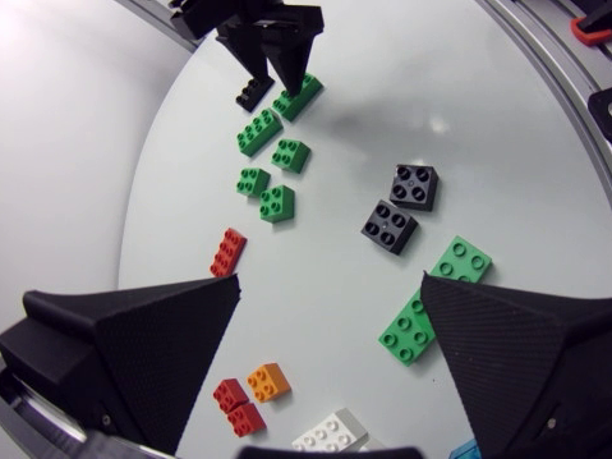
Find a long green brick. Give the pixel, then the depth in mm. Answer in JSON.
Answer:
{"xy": [409, 331], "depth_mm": 186}

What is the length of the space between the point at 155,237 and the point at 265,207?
335 mm

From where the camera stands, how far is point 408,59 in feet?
0.857

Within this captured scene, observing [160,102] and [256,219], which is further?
[160,102]

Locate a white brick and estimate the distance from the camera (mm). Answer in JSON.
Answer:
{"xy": [330, 432], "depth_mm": 197}

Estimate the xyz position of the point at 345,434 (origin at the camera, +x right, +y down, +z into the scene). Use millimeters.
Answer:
(28, 164, 189)

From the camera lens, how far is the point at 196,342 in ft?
0.275

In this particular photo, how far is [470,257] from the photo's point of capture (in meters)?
0.169

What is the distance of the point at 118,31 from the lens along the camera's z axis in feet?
2.356

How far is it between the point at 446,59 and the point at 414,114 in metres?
0.076

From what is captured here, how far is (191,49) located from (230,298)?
97.4cm

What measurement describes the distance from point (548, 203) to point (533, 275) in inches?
2.12

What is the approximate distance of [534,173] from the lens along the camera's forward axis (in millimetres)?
166

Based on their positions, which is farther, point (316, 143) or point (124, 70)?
point (124, 70)

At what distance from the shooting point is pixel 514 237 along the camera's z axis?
169mm

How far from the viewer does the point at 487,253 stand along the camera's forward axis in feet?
0.591

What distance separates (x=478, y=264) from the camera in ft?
0.546

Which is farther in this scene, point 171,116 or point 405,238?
point 171,116

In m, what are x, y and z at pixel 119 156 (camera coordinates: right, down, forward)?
(-0.568, -0.205, 0.725)
